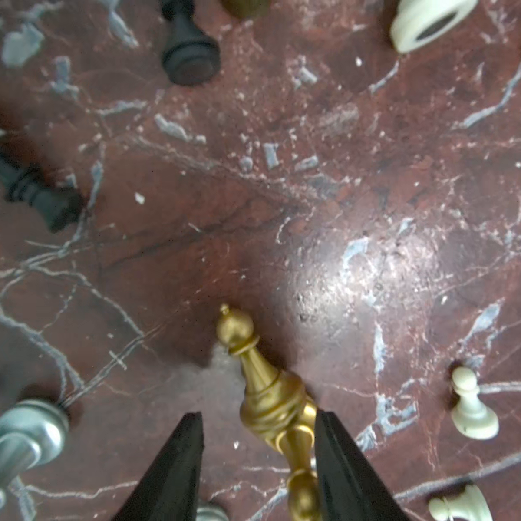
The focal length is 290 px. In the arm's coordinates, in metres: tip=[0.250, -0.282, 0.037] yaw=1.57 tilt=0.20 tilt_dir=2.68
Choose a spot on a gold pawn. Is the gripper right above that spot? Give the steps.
Gold pawn: pixel (277, 406)
Spot straight below the gripper: (256, 409)
Gap right in the picture ≈ 0.007 m
Gap up in the picture ≈ 0.001 m
Picture right, in the arm's axes = (cos(yaw), sin(yaw)) = (cos(1.57), sin(1.57)) = (0.001, 1.000)
Picture up, in the arm's axes = (-sin(yaw), cos(yaw)) = (-1.000, 0.001)
Move = gap right · picture right + gap up · picture up = 0.007 · (0.001, 1.000) + 0.001 · (-1.000, 0.001) = (-0.001, 0.007) m
Target = tip + move = (0.250, -0.282) + (-0.001, 0.007) = (0.249, -0.275) m
Distance to move = √((-0.001)² + 0.007²) = 0.007 m
Lined up (within 0.02 m)? 0.007 < 0.02, so yes
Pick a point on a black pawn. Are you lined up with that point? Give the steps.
Black pawn: pixel (190, 58)
Spot straight below the gripper: (256, 409)
Gap right in the picture ≈ -0.016 m
Gap up in the picture ≈ 0.100 m
Picture right, in the arm's axes = (cos(yaw), sin(yaw)) = (cos(1.57), sin(1.57)) = (0.001, 1.000)
Picture up, in the arm's axes = (-sin(yaw), cos(yaw)) = (-1.000, 0.001)
Move = gap right · picture right + gap up · picture up = -0.016 · (0.001, 1.000) + 0.100 · (-1.000, 0.001) = (-0.100, -0.016) m
Target = tip + move = (0.250, -0.282) + (-0.100, -0.016) = (0.150, -0.298) m
Distance to move = √((-0.100)² + (-0.016)²) = 0.101 m
Lined up (within 0.02 m)? 0.101 ≥ 0.02, so no
